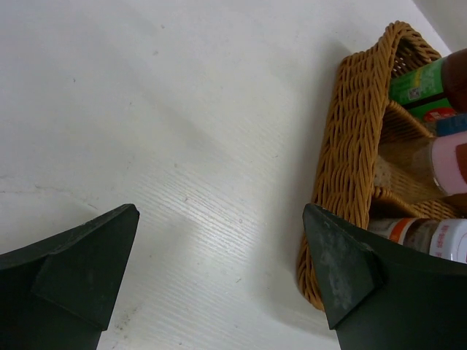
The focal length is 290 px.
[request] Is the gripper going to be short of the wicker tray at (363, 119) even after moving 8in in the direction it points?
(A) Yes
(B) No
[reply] (B) No
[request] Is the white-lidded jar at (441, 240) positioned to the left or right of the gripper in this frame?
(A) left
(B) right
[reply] (B) right
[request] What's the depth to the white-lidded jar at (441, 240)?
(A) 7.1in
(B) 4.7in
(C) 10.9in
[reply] (A) 7.1in
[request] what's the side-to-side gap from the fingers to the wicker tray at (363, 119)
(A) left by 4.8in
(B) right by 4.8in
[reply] (B) right by 4.8in
